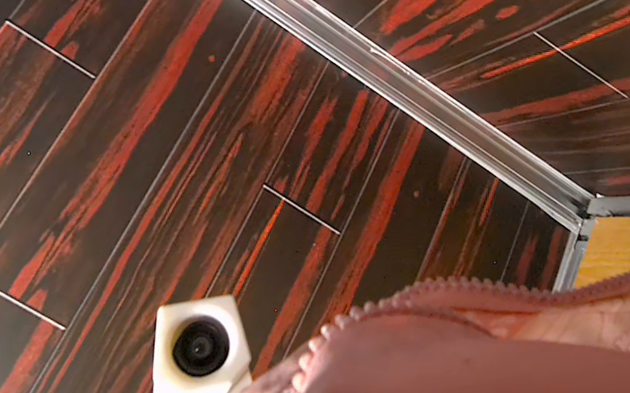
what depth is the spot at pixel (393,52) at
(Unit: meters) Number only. 0.654
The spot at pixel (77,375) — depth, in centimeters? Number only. 58.9
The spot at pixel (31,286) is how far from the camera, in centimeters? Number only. 57.7
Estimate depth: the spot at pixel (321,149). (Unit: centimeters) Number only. 67.8
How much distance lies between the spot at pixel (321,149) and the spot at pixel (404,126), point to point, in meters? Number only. 0.121
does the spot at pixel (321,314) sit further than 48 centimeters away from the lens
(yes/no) yes
